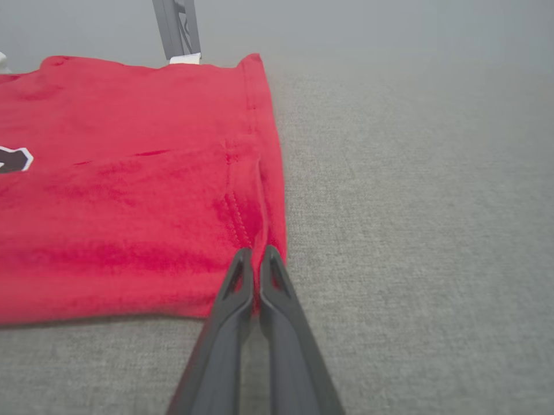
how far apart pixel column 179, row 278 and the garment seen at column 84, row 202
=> 2.4 inches
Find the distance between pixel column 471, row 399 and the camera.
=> 3.4 inches
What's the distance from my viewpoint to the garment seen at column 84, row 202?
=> 4.7 inches
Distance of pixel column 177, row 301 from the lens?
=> 3.7 inches
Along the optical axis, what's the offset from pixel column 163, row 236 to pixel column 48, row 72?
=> 4.3 inches
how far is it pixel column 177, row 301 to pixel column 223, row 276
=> 0.7 inches
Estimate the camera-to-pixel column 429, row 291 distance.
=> 4.3 inches
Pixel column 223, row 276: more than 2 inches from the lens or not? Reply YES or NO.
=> YES
